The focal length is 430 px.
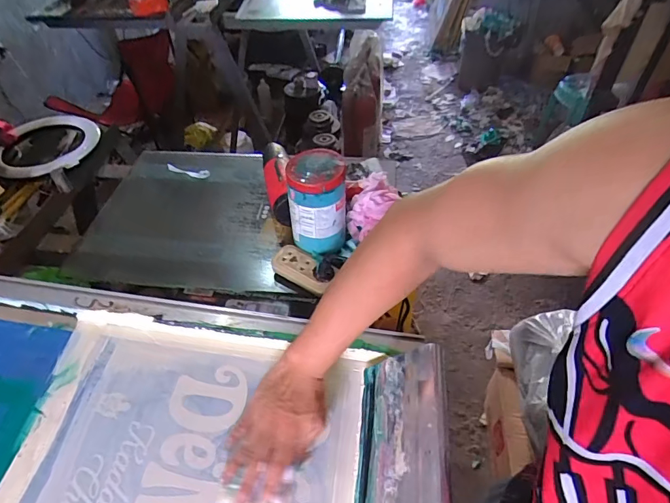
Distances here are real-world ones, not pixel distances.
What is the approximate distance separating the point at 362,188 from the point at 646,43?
213.4 centimetres

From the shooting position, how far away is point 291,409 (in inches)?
20.29

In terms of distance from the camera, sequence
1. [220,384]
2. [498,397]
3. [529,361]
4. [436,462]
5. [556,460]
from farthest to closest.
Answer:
[498,397] → [529,361] → [220,384] → [436,462] → [556,460]

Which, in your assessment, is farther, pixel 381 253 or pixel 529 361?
pixel 529 361

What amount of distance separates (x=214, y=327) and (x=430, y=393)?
31.1 cm

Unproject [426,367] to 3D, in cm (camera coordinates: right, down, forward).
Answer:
(10.8, 14.0, 52.6)

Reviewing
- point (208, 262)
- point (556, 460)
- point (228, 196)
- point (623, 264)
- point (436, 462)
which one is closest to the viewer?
point (623, 264)

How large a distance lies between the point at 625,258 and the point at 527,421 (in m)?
0.992

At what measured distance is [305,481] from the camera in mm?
507

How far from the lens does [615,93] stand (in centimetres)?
221.9

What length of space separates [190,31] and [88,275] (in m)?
1.361

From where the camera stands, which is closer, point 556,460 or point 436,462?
point 556,460

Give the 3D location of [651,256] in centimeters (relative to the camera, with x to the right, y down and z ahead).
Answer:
(15.7, 0.2, 22.5)

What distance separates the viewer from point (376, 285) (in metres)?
0.468

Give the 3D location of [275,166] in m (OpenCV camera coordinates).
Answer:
(-0.120, -0.170, 0.853)

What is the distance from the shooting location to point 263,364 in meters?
0.604

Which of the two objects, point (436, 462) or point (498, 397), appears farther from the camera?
point (498, 397)

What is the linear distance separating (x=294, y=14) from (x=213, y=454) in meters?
2.025

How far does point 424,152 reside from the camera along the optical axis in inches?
108.30

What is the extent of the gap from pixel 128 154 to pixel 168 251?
458 mm

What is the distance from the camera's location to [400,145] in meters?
2.701

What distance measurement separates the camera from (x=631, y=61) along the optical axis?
2.167m

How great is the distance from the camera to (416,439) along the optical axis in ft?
1.550
